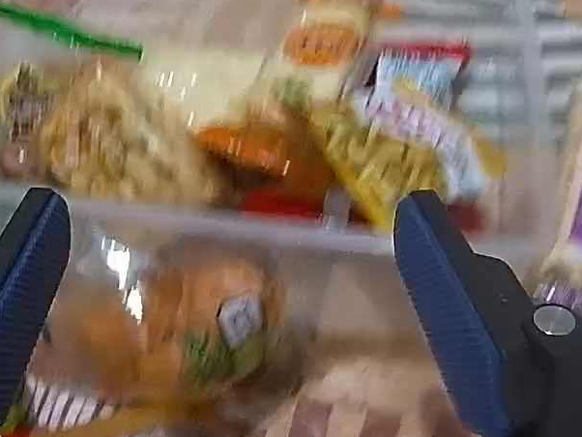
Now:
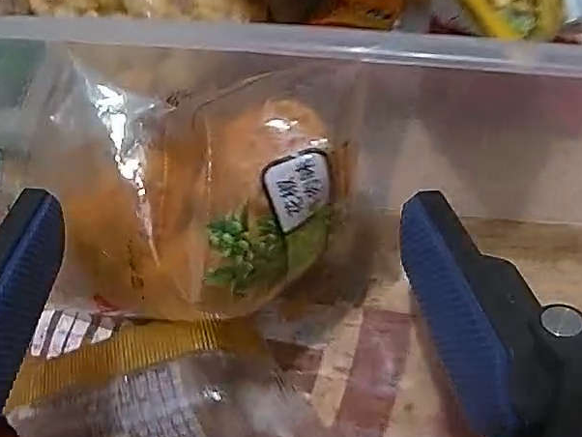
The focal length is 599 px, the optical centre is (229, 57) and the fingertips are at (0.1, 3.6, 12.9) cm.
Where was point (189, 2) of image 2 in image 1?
[173, 180]
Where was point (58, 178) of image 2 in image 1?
[78, 303]
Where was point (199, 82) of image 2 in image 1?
[179, 246]
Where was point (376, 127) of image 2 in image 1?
[300, 278]
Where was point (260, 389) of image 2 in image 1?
out of view
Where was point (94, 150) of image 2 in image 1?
[106, 288]
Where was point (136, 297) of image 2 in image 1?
[133, 387]
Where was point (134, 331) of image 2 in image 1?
[131, 410]
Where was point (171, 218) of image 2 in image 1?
[159, 335]
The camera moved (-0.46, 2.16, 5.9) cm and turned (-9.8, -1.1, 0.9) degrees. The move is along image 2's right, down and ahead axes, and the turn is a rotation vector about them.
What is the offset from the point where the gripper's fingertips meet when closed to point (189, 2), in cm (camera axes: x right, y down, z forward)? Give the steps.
Same point in image 1: (173, 180)
Lens distortion: small
Corrected for the turn = (173, 180) rotated by (9.8, 1.1, -0.9) degrees = (187, 77)
Disparity in y = 77 - 2 = 75 px
Pixels from centre = 77 - 57 = 20 px
Depth = (focal length × move down - pixels from centre × move ahead) / disparity = (599 × 2.16 - 20 × 5.9) / 75 = (1293.84 - 118) / 75 = 1175.84 / 75 = 15.7 cm
Right of the camera = (x - centre x) × depth / focal length = (189 - 229) × 15.7 / 599 = -1.0 cm
Down from the camera = (y - centre y) × depth / focal length = (2 - 57) × 15.7 / 599 = -1.4 cm
Offset = (right, down, depth) - fingertips = (-1.0, -1.4, 15.7) - (0.1, 3.6, 12.9) = (-1.1, -5.0, 2.8) cm
Between the fingers? no
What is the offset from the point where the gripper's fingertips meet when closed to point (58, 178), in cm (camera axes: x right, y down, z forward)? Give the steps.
Same point in image 1: (78, 303)
Lens distortion: too large to triangulate
Depth ≈ 12.5 cm
Right of the camera ≈ -3.7 cm
Down from the camera ≈ 2.6 cm
Offset = (right, down, depth) - fingertips = (-3.7, 2.6, 12.5) - (0.1, 3.6, 12.9) = (-3.8, -1.0, -0.4) cm
Between the fingers? maybe
